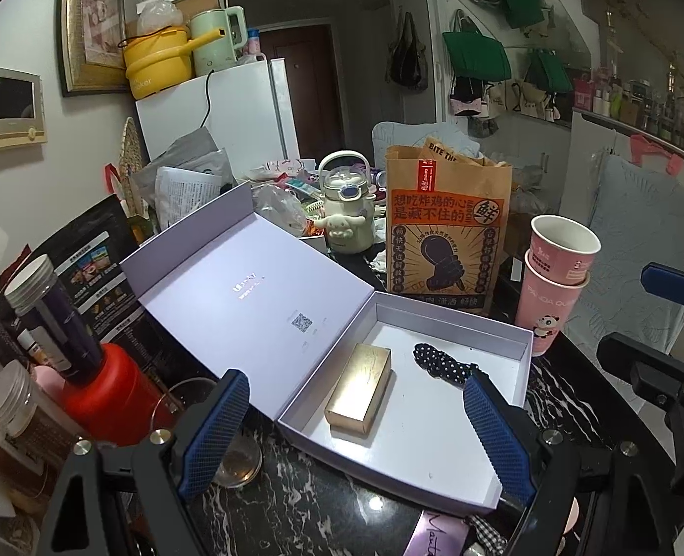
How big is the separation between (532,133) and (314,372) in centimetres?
234.0

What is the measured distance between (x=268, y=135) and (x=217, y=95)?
0.230m

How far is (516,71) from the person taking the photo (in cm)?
162.5

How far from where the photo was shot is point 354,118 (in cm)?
330.2

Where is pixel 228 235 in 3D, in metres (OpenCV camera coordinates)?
(-0.161, -0.060, 0.407)

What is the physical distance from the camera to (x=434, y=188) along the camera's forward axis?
0.323m

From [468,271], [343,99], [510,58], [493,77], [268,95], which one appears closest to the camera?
[468,271]

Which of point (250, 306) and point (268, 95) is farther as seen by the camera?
point (268, 95)

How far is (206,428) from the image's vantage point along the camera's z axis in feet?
0.243

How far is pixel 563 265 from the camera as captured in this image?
0.829ft

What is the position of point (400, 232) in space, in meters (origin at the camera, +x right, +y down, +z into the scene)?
(0.071, -0.056, 0.362)

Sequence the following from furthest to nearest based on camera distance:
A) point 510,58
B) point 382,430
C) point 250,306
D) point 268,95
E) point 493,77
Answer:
point 510,58 > point 493,77 > point 268,95 > point 250,306 > point 382,430

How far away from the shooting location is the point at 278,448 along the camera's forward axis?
0.987 ft

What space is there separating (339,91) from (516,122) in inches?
90.49

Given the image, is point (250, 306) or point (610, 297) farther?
point (610, 297)

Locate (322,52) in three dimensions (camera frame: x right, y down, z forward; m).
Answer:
(-0.267, -2.819, 3.035)

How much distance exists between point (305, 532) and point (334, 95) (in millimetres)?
4119

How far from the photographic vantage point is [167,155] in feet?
1.595

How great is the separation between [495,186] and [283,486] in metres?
0.402

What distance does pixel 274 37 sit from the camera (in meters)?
2.748

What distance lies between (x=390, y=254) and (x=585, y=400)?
0.328 meters

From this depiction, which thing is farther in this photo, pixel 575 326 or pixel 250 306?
pixel 575 326

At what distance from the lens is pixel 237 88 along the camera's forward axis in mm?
796
